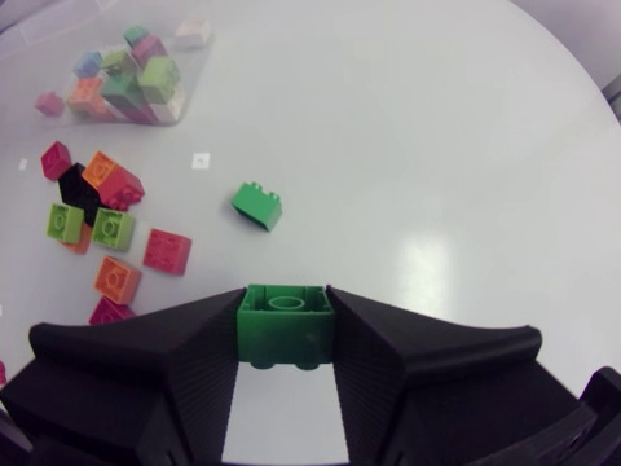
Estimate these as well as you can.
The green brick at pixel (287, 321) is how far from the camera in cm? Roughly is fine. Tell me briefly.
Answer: Depth: 9 cm.
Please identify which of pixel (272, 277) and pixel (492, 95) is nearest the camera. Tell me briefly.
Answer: The nearer one is pixel (272, 277).
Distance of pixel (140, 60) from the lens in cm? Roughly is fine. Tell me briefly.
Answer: I'd estimate 16 cm.
